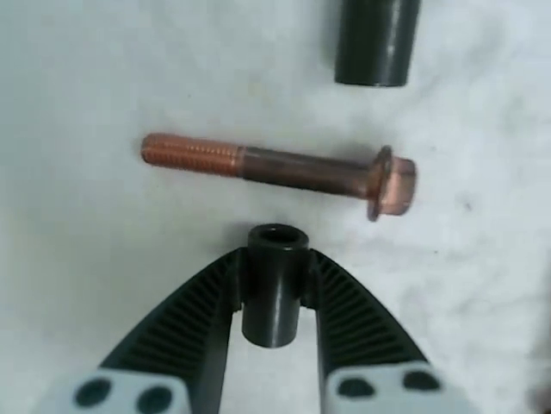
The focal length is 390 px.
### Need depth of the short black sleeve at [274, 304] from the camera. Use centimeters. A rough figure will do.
Around 12 centimeters.

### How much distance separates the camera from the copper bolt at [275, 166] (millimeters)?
Around 124 millimeters.

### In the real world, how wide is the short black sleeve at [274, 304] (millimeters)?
Around 19 millimeters.

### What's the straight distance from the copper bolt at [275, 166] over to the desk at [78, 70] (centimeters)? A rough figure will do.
Around 7 centimeters.

